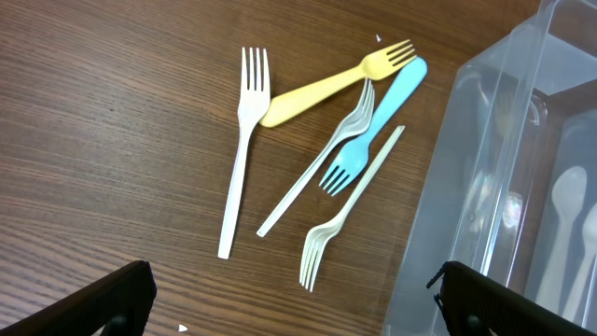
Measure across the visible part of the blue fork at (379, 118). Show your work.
Actual size ≈ 15.6 cm
Edge pixels: (328, 193), (422, 59)
Size in pixels = √((422 − 328)² + (193 − 59)²) = 164 px
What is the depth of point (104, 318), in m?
0.07
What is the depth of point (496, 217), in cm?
18.3
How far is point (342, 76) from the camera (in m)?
0.27
